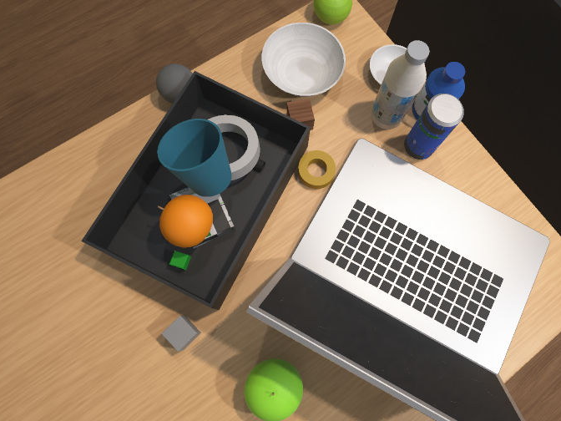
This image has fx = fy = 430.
**Question:** What depth does the camera see the block at 179,260 at?
A) 655 millimeters B) 935 millimeters
**Answer:** A

**Question:** Give the depth of the can at 433,125 relative to the camera.
A) 382 millimeters B) 607 millimeters C) 151 millimeters D) 240 millimeters
**Answer:** B

**Question:** Length of the straight line joining the block at 179,260 and the laptop at 409,287?
A) 716 millimeters B) 1466 millimeters C) 350 millimeters D) 3000 millimeters
**Answer:** C

**Question:** Can you tell how far the surface at 250,181 is from the camera?
A) 351 millimeters B) 710 millimeters C) 2908 millimeters D) 1437 millimeters
**Answer:** B

**Question:** distance the surface at 391,166 and the can at 433,125
A) 82 millimeters B) 117 millimeters C) 57 millimeters D) 40 millimeters
**Answer:** B

